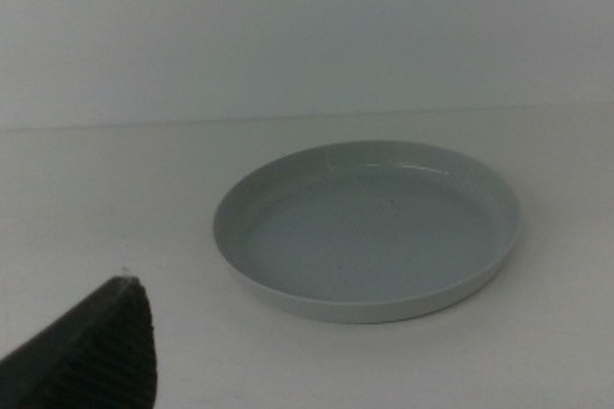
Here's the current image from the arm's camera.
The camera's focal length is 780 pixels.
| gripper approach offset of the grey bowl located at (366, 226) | 13.4 inches |
